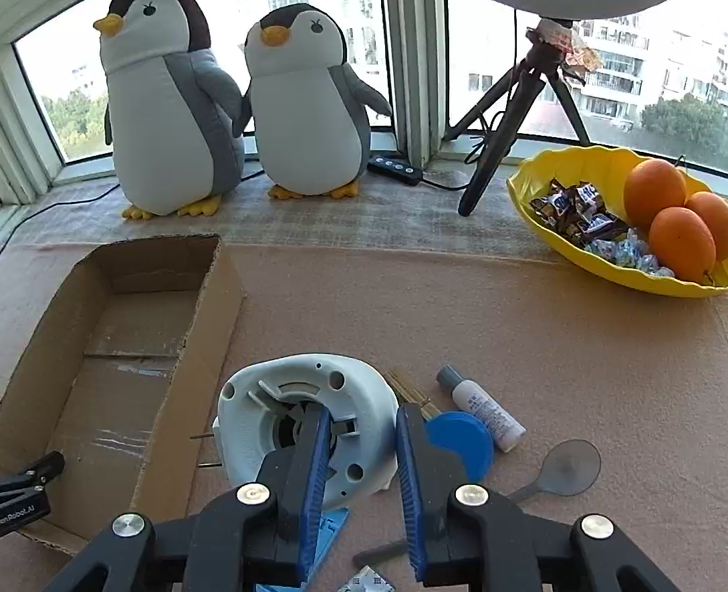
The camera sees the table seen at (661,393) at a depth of 25.0 cm.
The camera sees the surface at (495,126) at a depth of 39.5 cm.
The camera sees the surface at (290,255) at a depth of 38.8 cm.
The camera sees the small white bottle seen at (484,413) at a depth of 24.5 cm.
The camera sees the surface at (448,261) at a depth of 36.3 cm.
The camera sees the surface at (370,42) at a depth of 41.7 cm.
